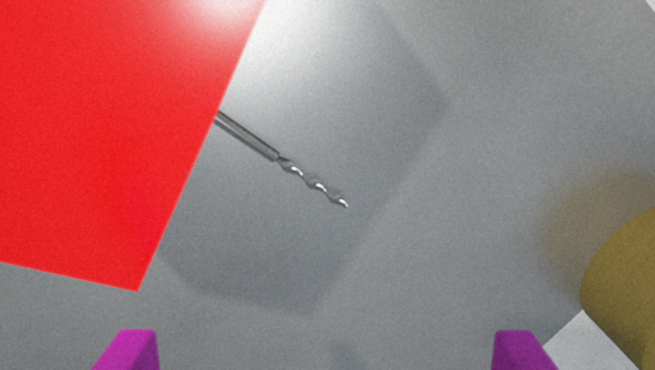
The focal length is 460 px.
- What's the range from the camera to the block seen at column 106, row 125? Use meters.
- 0.087 meters.
- I'm wondering how far the block seen at column 106, row 125 is from the spot at column 472, row 280. Use meters.
- 0.214 meters.
- Compute the depth of the spot at column 117, row 314 in camera coordinates. Use meters.
- 0.210 meters.
